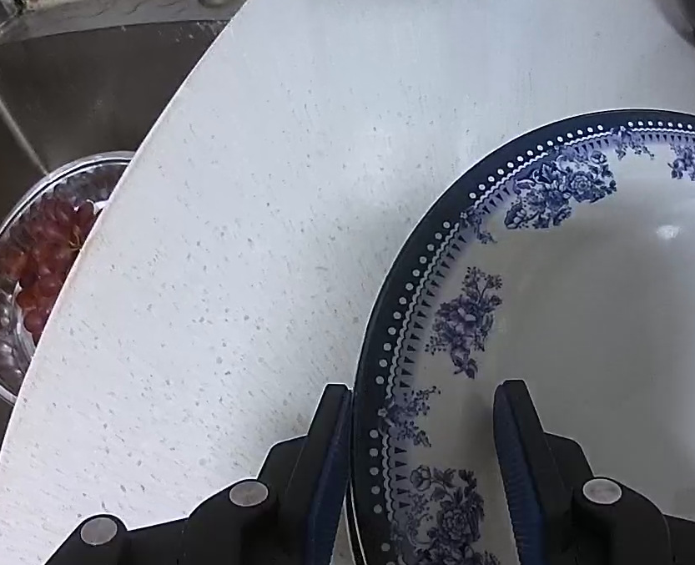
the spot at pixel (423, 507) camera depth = 10.0 centimetres
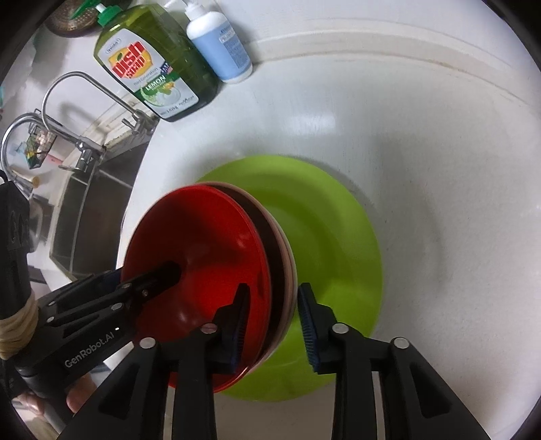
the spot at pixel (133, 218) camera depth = 25.2 centimetres
